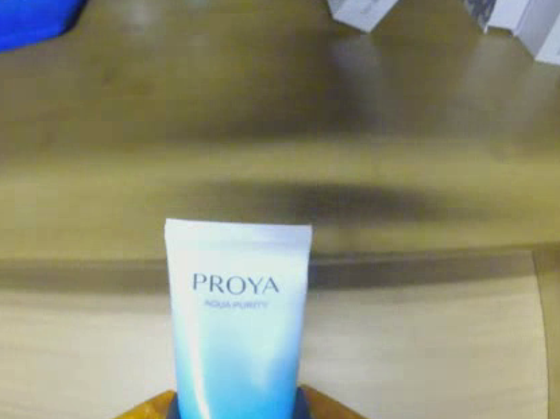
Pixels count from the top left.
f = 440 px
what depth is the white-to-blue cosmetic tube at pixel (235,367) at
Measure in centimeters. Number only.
11.3
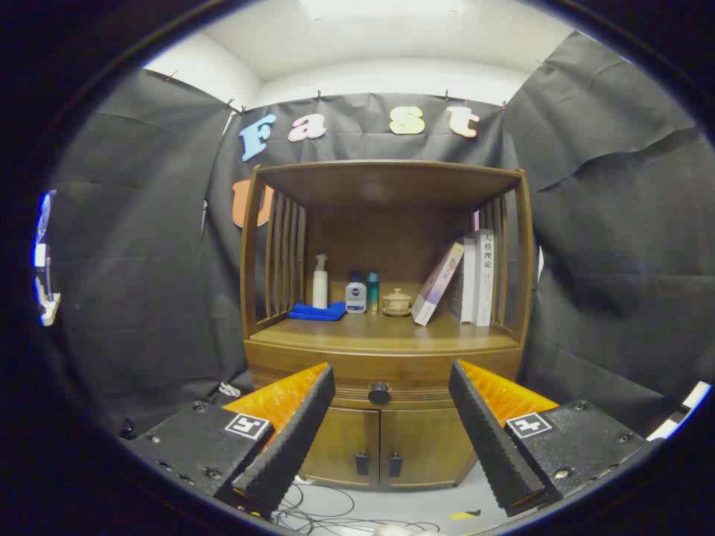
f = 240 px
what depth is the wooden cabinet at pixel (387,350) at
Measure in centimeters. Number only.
39.7
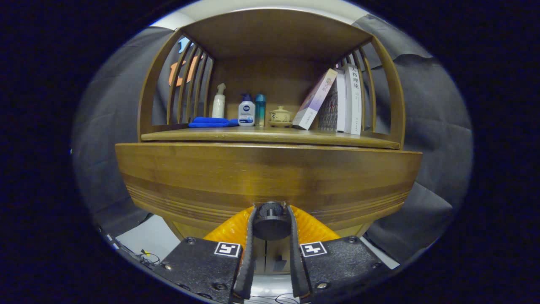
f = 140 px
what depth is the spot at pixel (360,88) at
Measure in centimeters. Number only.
29.4
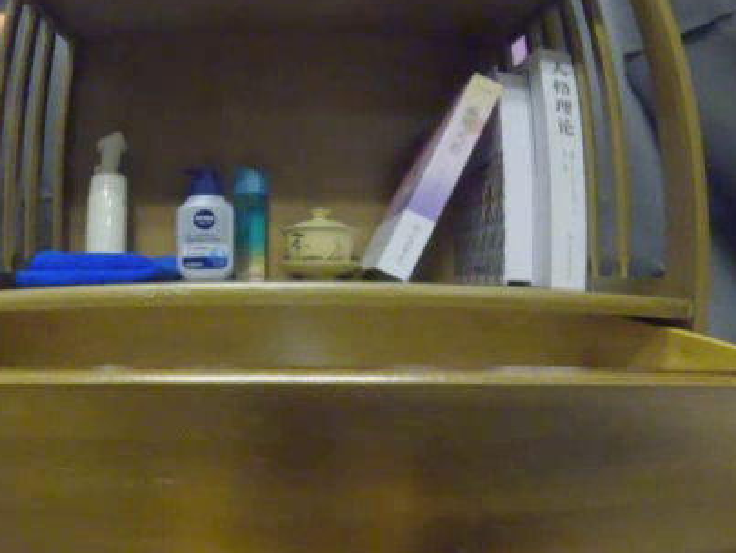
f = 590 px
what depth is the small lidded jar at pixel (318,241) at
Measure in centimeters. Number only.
59.0
